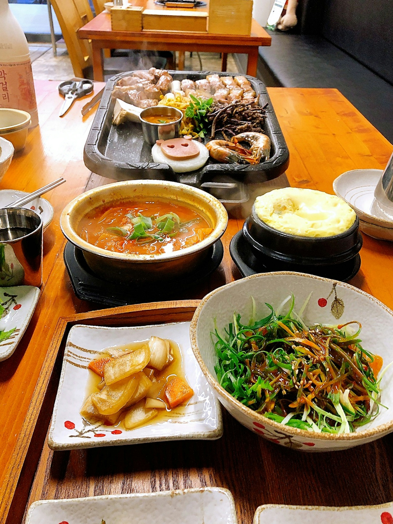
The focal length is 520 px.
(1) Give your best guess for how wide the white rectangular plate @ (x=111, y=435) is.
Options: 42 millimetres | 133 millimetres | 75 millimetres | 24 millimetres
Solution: 133 millimetres
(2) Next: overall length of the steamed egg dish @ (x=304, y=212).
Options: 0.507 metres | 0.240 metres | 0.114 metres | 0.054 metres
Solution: 0.114 metres
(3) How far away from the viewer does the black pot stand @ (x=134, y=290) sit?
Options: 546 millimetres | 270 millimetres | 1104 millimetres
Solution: 546 millimetres
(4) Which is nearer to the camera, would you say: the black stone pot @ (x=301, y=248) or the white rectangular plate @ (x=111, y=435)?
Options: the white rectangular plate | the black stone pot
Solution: the white rectangular plate
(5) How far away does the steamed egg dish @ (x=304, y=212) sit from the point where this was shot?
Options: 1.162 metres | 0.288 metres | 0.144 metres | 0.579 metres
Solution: 0.579 metres
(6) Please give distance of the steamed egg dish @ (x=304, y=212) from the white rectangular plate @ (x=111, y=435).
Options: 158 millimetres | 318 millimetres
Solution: 318 millimetres
